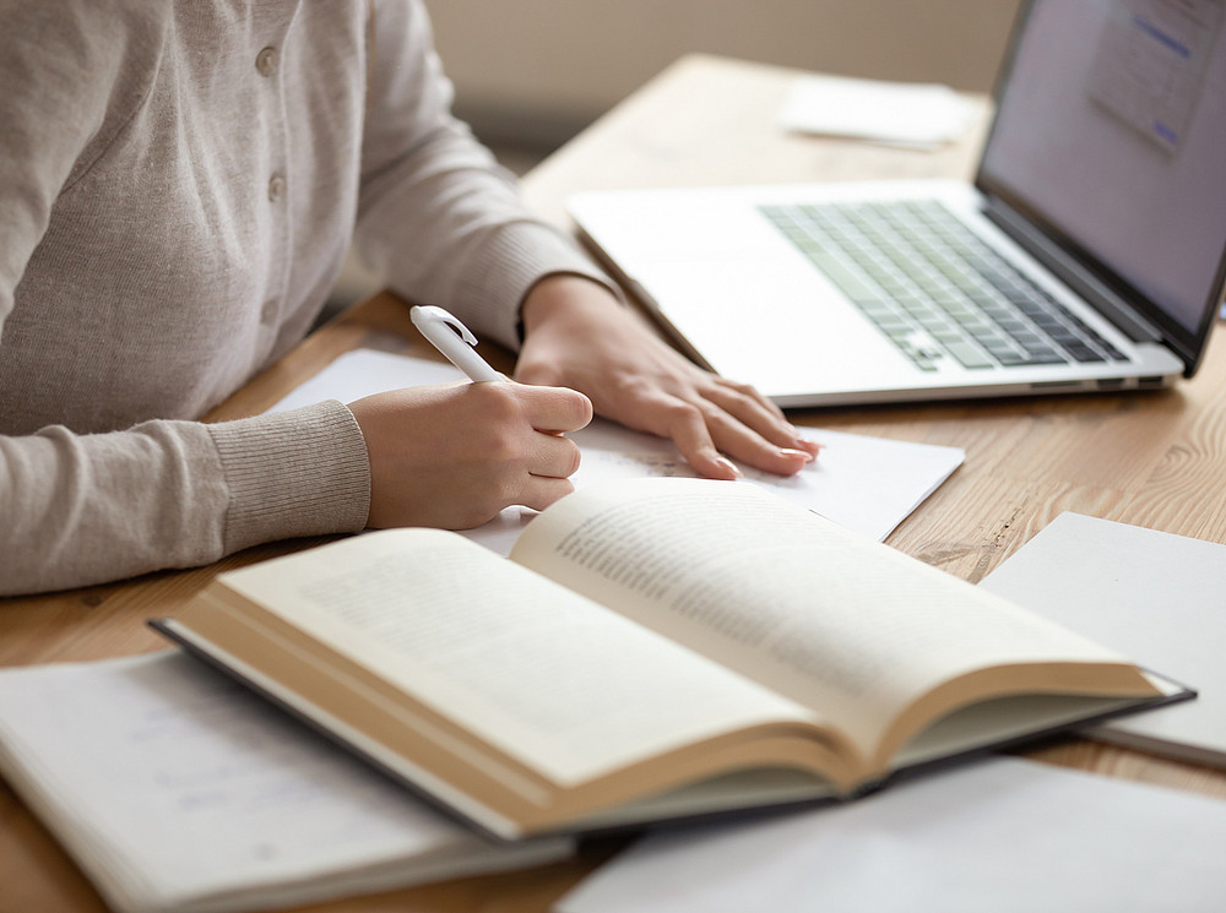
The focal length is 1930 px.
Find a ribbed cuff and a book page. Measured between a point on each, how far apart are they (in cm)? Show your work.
Ribbed cuff: at (293, 474), depth: about 80.0 cm
Book page: at (786, 597), depth: about 70.3 cm
Offset across the image: about 20.1 cm
Depth offset = 80.0 - 70.3 = 9.7 cm
Distance = sqrt(offset across the image^2 + depth offset^2) = sqrt(20.1^2 + 9.7^2) = 22.3 cm
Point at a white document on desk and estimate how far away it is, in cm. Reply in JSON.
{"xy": [624, 452], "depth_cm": 91.8}
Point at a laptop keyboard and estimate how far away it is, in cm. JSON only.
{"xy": [938, 287], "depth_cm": 107.8}
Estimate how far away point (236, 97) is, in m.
0.912
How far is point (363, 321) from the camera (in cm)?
106.1
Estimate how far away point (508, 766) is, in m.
0.623
